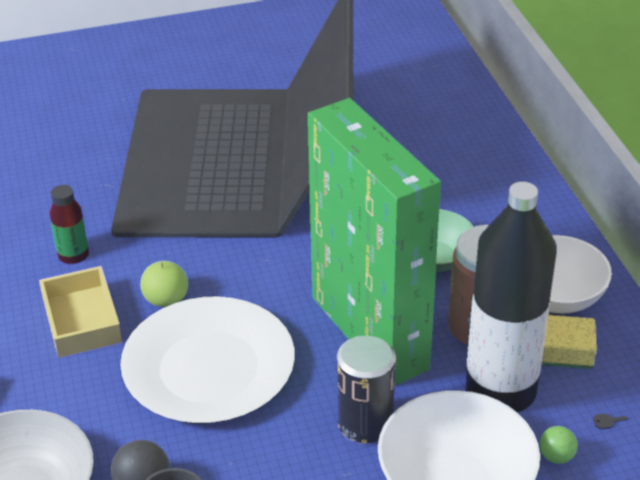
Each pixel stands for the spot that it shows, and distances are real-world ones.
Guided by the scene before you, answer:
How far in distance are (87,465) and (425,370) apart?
432 mm

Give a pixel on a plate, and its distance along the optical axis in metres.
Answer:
(207,359), 1.619 metres

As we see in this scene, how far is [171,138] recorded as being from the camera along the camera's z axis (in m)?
1.963

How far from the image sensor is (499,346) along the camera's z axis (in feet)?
4.838

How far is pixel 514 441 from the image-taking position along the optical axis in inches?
58.34

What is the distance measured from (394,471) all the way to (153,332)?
14.93 inches

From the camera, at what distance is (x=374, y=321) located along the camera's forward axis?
155.5 cm

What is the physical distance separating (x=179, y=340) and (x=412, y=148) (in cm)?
52.0

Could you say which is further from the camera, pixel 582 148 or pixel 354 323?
pixel 582 148

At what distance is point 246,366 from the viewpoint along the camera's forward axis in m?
1.609

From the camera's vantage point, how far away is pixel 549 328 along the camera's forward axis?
160.7 cm

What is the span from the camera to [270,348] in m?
1.622

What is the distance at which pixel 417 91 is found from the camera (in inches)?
81.48

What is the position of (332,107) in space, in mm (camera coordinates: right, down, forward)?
(15, -157, 1517)

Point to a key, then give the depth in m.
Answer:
(607,420), 1.534 m

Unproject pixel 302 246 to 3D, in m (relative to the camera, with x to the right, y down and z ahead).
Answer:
(-0.024, 0.009, 1.786)

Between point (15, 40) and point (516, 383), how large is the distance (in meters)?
1.145

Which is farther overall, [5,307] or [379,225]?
[5,307]
